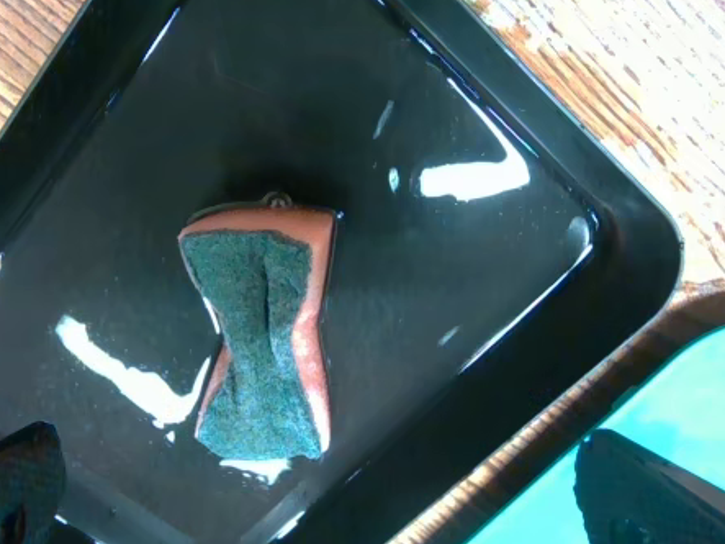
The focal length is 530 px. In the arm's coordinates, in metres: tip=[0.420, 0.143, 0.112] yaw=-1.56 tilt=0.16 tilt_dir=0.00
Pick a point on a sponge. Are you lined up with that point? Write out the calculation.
Sponge: at (259, 338)
Spot straight below the gripper: (318, 294)
Gap right in the picture ~ -0.019 m
Gap up in the picture ~ -0.017 m
Picture right, in the arm's axes = (cos(yaw), sin(yaw)) = (cos(-1.56), sin(-1.56)) = (0.011, -1.000)
Picture up, in the arm's axes = (-sin(yaw), cos(yaw)) = (1.000, 0.011)
Move = gap right * picture right + gap up * picture up = -0.019 * (0.011, -1.000) + (-0.017) * (1.000, 0.011) = (-0.017, 0.019) m
New position = tip + move = (0.420, 0.143) + (-0.017, 0.019) = (0.403, 0.162) m
Distance to move = sqrt((-0.017)**2 + 0.019**2) = 0.025 m
Lined up (within 0.02 m)? 0.025 >= 0.02, so no
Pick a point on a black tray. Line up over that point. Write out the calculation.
Black tray: at (41, 215)
Spot straight below the gripper: (318, 294)
Gap right in the picture ~ -0.104 m
Gap up in the picture ~ 0.018 m
Picture right, in the arm's axes = (cos(yaw), sin(yaw)) = (cos(-1.56), sin(-1.56)) = (0.011, -1.000)
Picture up, in the arm's axes = (-sin(yaw), cos(yaw)) = (1.000, 0.011)
Move = gap right * picture right + gap up * picture up = -0.104 * (0.011, -1.000) + 0.018 * (1.000, 0.011) = (0.017, 0.104) m
New position = tip + move = (0.420, 0.143) + (0.017, 0.104) = (0.437, 0.247) m
Distance to move = sqrt(0.017**2 + 0.104**2) = 0.105 m
Lined up to begin with (within 0.02 m)? 0.105 >= 0.02, so no
